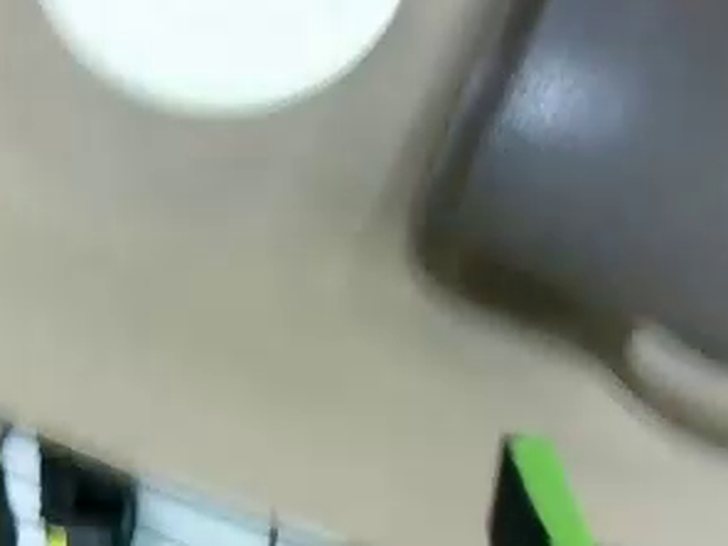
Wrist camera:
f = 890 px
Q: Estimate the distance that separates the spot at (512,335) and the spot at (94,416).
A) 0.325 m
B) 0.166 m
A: B) 0.166 m
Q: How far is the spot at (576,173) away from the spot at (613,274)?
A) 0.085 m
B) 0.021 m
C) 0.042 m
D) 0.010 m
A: C) 0.042 m
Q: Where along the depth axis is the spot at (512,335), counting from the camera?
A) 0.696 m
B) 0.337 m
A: B) 0.337 m
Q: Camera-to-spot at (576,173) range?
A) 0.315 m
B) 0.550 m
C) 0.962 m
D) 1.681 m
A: A) 0.315 m
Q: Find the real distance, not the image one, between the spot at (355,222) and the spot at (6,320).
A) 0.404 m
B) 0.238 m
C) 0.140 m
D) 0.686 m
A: C) 0.140 m
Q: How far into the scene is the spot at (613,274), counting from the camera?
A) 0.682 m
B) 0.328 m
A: B) 0.328 m
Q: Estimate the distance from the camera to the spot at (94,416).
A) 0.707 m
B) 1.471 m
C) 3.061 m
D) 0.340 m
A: D) 0.340 m
